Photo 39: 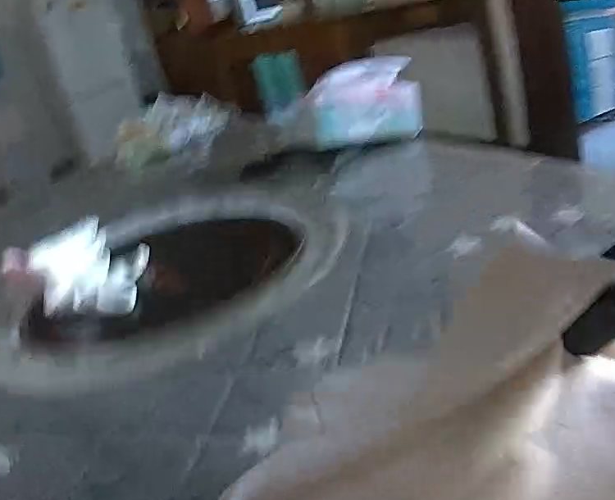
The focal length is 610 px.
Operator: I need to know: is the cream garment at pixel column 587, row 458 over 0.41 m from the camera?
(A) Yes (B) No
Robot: (B) No
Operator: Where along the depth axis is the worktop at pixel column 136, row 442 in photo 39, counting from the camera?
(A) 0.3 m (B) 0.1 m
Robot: (A) 0.3 m
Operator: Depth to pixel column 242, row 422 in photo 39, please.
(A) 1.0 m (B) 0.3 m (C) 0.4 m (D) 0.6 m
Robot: (B) 0.3 m
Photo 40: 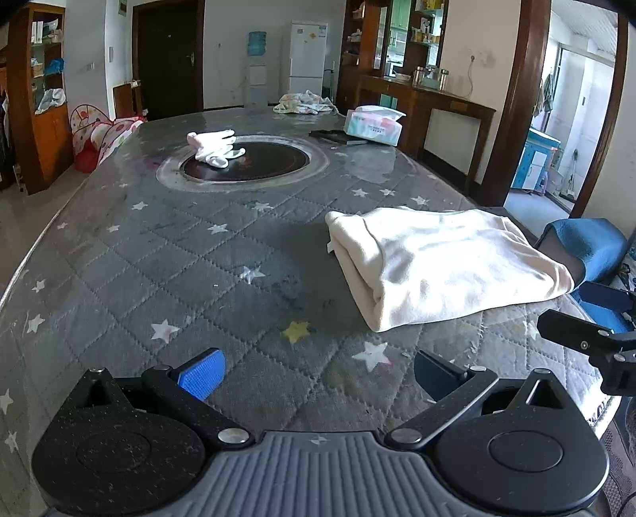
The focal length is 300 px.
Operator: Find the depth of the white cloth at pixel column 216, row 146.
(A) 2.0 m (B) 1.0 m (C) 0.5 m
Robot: (C) 0.5 m
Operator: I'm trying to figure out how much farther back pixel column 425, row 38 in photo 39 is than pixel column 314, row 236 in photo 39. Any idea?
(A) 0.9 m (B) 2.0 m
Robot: (B) 2.0 m
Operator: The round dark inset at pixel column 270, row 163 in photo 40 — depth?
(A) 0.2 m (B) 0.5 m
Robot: (B) 0.5 m
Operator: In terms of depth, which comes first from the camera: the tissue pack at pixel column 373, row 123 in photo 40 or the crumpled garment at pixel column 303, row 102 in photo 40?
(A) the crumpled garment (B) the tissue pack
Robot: (B) the tissue pack
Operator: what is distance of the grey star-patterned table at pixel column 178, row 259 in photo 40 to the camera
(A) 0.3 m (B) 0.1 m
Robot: (A) 0.3 m
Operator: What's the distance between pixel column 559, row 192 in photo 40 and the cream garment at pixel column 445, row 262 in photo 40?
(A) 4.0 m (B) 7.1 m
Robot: (A) 4.0 m
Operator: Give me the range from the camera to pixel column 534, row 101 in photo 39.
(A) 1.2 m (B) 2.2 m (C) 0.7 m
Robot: (B) 2.2 m
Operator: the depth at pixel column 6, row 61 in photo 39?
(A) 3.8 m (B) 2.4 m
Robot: (A) 3.8 m
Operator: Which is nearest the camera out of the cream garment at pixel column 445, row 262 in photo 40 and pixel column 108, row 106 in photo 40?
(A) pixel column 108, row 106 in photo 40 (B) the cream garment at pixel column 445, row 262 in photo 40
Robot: (B) the cream garment at pixel column 445, row 262 in photo 40
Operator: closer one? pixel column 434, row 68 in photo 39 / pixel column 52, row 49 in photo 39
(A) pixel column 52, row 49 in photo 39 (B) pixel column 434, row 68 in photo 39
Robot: (B) pixel column 434, row 68 in photo 39
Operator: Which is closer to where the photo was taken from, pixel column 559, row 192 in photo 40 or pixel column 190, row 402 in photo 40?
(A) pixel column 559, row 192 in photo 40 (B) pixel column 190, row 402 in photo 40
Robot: (B) pixel column 190, row 402 in photo 40
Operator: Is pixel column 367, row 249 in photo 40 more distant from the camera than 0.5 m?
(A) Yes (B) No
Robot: (B) No
